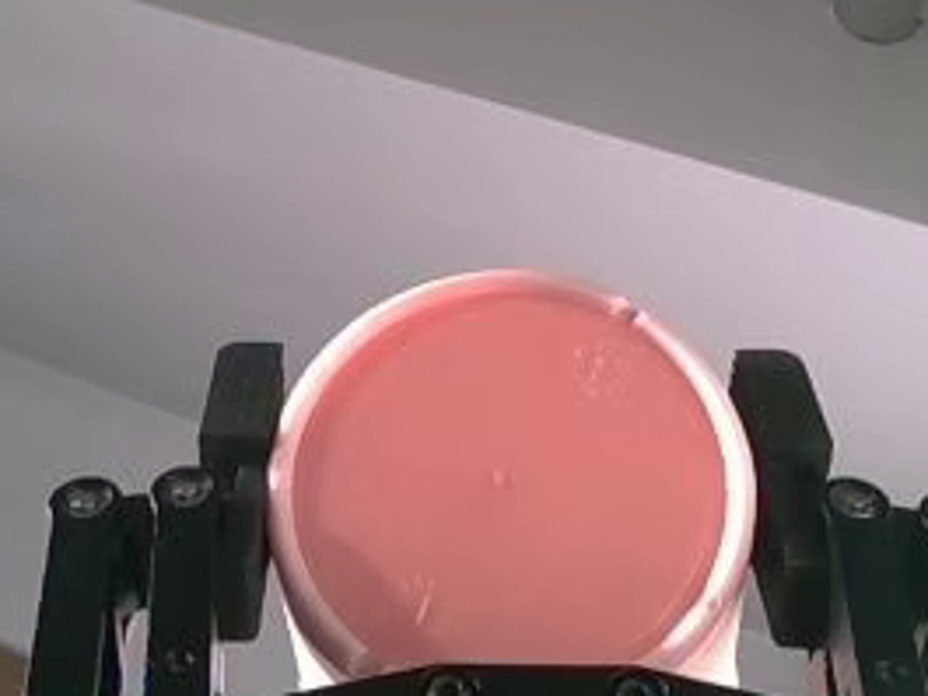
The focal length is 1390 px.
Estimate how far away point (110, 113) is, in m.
0.903
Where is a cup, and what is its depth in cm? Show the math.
Location: (506, 484)
Edge pixels: (271, 473), (754, 473)
Span in pixels = 754 - 271 = 483 px
True span ≈ 5.2 cm
Distance from the camera = focal length · true span / span in pixels = 1390 · 5.2 / 483 = 15.0 cm
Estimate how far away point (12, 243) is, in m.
1.109
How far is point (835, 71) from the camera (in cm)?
75.6
